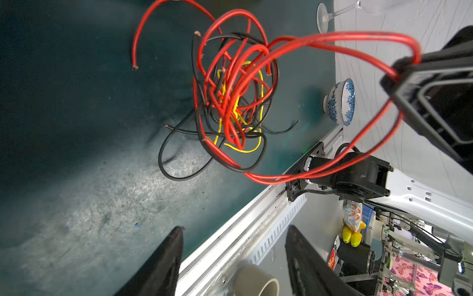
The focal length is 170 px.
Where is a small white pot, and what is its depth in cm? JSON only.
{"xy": [255, 283], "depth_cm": 25.0}
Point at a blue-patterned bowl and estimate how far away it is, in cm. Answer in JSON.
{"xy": [339, 101], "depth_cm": 41.0}
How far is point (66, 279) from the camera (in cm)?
14.0
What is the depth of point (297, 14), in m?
0.35
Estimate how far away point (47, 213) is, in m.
0.13
